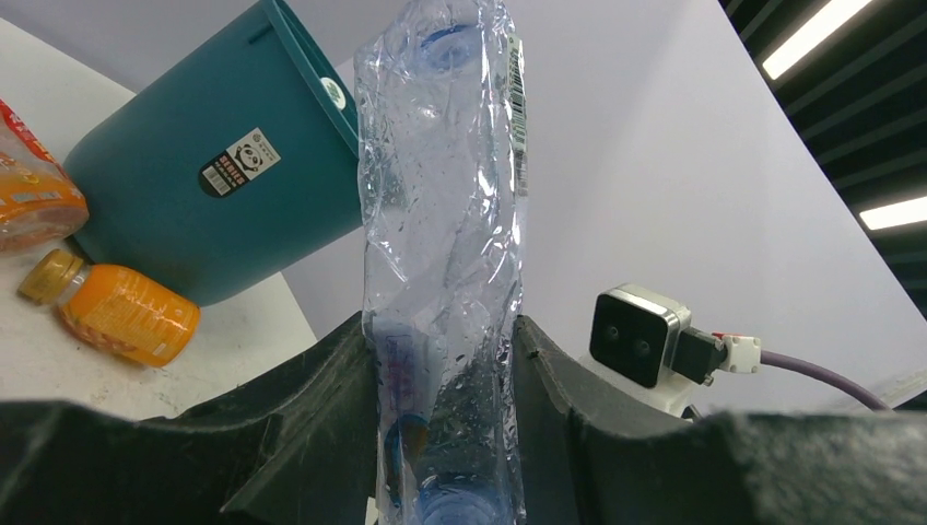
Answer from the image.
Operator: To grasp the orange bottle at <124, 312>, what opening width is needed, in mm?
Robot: 63
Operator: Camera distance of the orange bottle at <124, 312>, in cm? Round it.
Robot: 37
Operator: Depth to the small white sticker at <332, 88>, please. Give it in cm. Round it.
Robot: 39
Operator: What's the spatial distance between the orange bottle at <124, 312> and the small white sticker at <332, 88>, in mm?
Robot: 246
